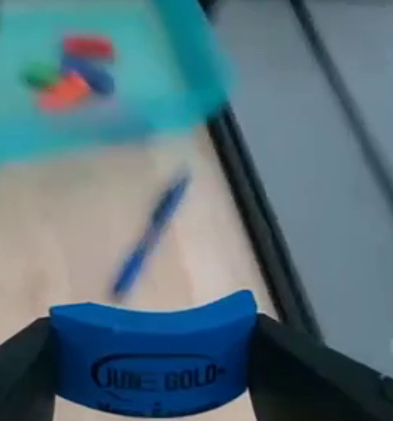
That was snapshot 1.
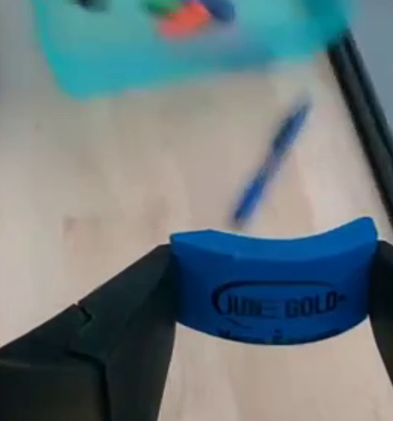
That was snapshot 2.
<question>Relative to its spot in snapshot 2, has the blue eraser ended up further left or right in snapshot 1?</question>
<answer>left</answer>
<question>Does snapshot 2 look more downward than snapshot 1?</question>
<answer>yes</answer>
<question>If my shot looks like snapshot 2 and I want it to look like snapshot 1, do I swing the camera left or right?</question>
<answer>right</answer>
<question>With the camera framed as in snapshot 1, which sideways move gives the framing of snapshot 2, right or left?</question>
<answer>left</answer>
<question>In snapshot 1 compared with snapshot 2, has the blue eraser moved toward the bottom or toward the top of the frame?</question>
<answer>toward the bottom</answer>
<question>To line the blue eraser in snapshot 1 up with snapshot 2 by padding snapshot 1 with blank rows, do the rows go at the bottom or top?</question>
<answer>bottom</answer>
